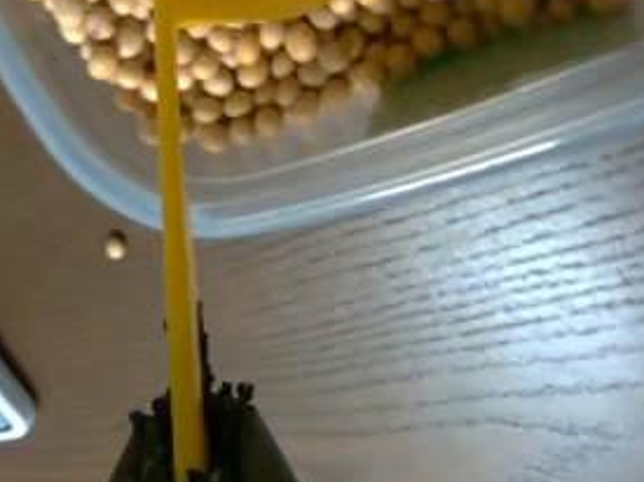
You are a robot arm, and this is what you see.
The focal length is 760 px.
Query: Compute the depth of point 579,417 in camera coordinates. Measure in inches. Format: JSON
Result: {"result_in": 9.7}
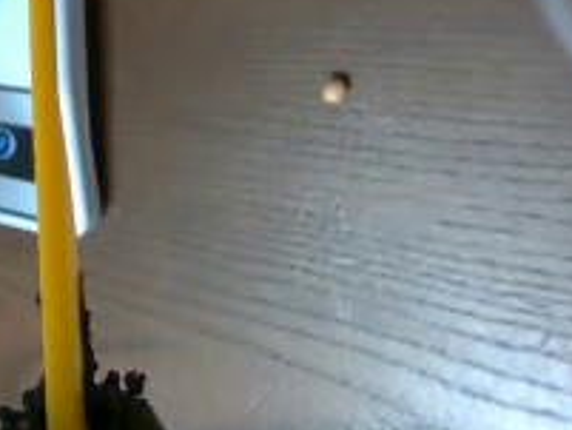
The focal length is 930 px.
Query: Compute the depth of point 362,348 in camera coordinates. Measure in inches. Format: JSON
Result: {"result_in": 13.0}
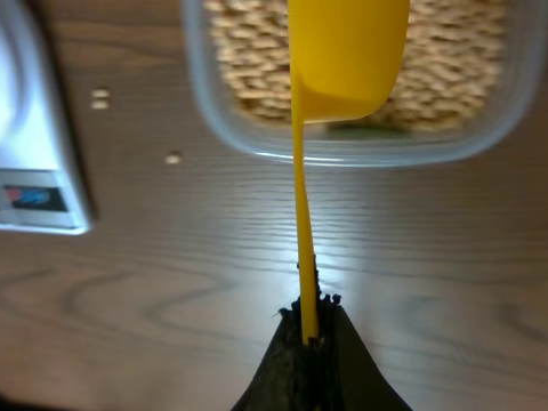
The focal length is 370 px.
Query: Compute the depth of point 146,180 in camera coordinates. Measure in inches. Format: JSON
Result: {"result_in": 12.3}
